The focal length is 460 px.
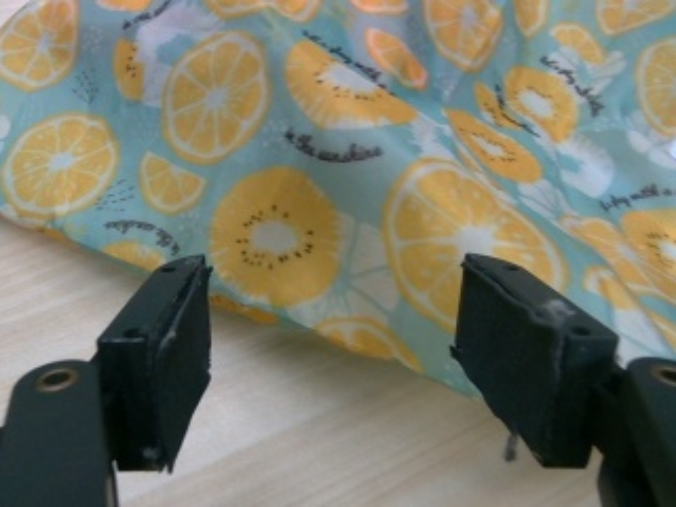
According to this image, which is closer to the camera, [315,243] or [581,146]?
[315,243]

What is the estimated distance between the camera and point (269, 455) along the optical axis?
0.513 feet

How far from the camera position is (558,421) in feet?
0.24

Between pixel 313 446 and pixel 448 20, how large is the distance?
18.3 centimetres

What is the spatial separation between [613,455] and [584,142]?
0.647 ft

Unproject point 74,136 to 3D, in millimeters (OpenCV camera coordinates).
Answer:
(-115, -52, 192)

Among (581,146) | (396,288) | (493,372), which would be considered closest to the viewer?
(493,372)

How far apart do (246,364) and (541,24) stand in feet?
0.73

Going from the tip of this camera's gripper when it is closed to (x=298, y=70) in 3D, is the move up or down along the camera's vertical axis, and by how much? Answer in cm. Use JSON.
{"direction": "up", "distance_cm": 6.3}

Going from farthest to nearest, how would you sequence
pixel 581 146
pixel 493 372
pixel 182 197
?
1. pixel 581 146
2. pixel 182 197
3. pixel 493 372

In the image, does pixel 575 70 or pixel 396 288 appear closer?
pixel 396 288

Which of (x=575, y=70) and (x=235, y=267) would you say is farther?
(x=575, y=70)

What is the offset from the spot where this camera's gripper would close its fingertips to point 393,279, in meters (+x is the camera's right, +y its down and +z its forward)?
(0.016, 0.006, 0.027)

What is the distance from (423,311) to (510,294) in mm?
53

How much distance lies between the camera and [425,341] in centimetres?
13.7

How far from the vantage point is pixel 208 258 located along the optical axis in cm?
16.0

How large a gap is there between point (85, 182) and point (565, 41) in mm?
243

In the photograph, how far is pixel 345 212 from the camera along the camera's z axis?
0.14 metres

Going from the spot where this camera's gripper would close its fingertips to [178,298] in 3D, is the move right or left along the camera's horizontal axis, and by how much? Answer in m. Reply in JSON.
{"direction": "left", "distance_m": 0.029}

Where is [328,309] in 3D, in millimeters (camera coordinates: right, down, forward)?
(-3, 18, 147)

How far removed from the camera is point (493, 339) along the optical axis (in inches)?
3.49

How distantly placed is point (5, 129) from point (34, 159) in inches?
1.06

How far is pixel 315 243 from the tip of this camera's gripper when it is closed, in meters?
0.04

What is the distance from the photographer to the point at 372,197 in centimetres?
14.0

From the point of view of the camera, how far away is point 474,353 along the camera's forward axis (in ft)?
0.31

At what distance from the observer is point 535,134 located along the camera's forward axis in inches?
8.69

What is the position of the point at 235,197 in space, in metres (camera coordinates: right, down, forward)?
(-0.036, -0.020, 0.160)
